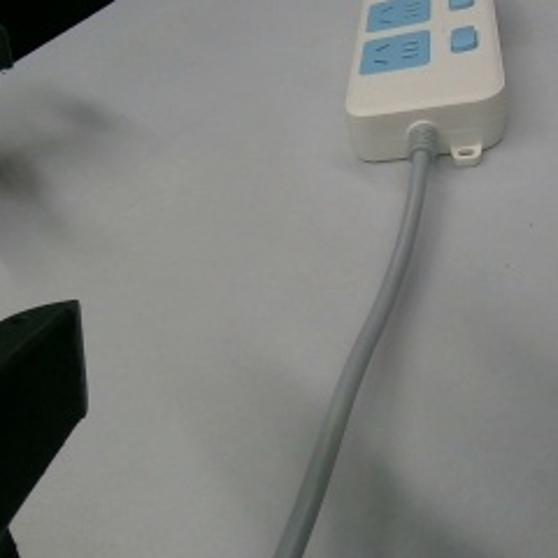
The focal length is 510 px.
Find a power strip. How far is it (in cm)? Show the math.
Position in the image: (426, 73)
Opposite edges: (349, 82), (503, 82)
Apparent size = 503 − 349 = 154 px
Physical size ≈ 7.0 cm
Distance = focal length × physical size ÷ apparent size = 510 × 7.0 ÷ 154 = 23.2 cm
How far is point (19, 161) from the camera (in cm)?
37.7
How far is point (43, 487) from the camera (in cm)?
19.6
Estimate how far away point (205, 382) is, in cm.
20.3
